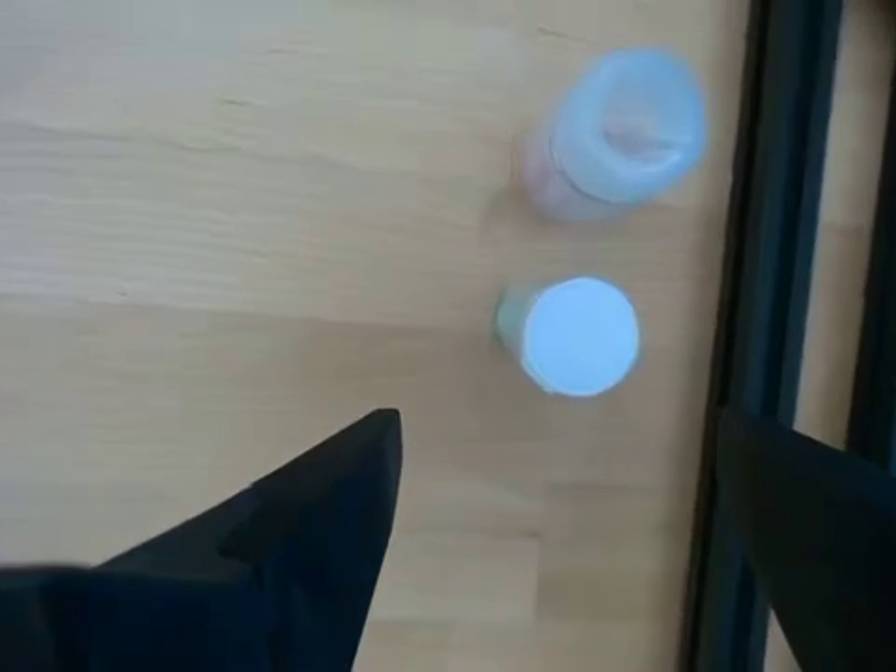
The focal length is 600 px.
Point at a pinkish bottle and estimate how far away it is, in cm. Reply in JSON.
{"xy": [616, 137], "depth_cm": 13.1}
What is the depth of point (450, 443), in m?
0.19
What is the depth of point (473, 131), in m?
0.18
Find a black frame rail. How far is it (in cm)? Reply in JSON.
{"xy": [779, 280], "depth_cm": 18.3}
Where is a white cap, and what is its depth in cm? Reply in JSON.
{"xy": [577, 336], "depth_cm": 13.1}
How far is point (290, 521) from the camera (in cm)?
6.4
